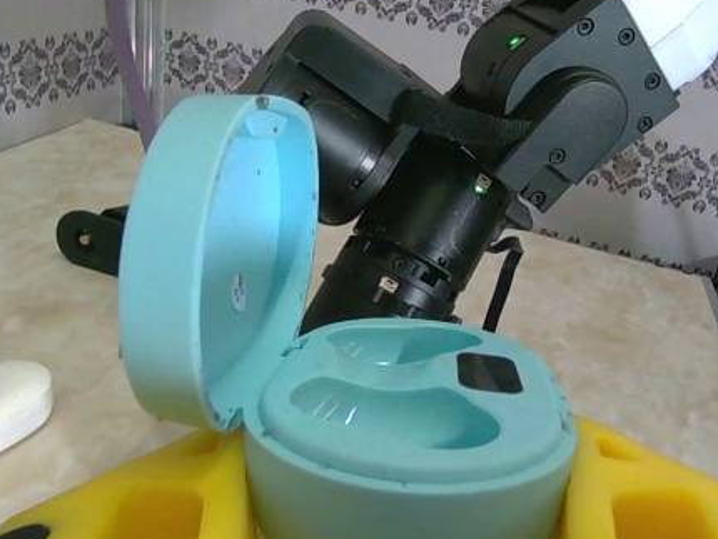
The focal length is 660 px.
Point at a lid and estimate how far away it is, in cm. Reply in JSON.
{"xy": [247, 269], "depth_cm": 8.9}
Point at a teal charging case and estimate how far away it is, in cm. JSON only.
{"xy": [399, 491], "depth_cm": 6.1}
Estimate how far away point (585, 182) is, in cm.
74.2
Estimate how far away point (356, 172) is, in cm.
25.3
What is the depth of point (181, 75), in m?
0.824
